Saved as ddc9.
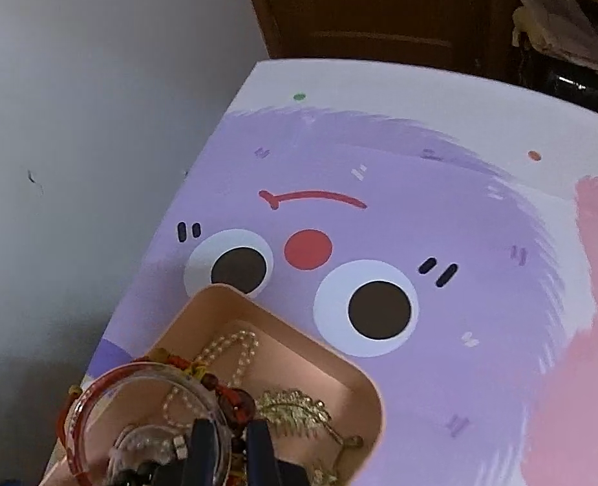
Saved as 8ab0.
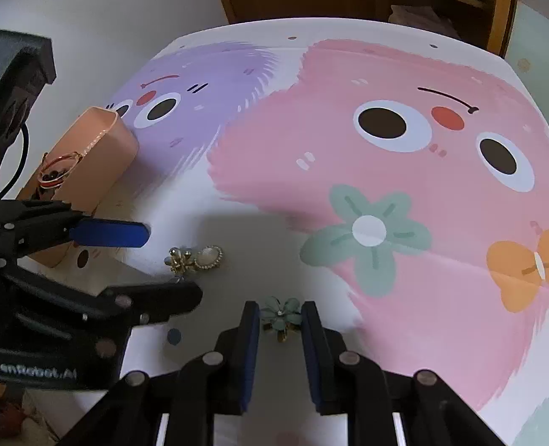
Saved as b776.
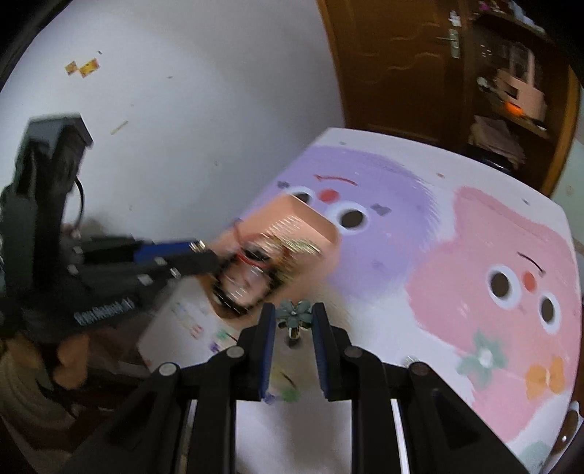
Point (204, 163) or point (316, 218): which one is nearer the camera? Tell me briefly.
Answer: The nearer one is point (316, 218).
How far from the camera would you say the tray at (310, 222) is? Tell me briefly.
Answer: Maybe 32.0 centimeters.
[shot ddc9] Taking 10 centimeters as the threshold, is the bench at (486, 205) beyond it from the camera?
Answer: yes
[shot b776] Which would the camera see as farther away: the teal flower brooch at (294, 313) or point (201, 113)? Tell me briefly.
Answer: Looks like point (201, 113).
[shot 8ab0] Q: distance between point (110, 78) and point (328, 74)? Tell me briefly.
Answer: They're about 90.0 centimeters apart.
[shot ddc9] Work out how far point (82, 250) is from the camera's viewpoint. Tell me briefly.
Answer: Somewhere near 77.7 centimeters.
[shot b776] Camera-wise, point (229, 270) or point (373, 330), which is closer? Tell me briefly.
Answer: Point (373, 330) is closest.
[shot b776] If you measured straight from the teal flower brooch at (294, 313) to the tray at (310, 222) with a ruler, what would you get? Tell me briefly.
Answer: It's about 21.3 centimeters.
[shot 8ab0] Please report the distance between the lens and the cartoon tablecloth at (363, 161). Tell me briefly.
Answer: The depth is 17.4 centimeters.
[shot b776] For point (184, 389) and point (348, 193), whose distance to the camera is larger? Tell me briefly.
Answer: point (348, 193)
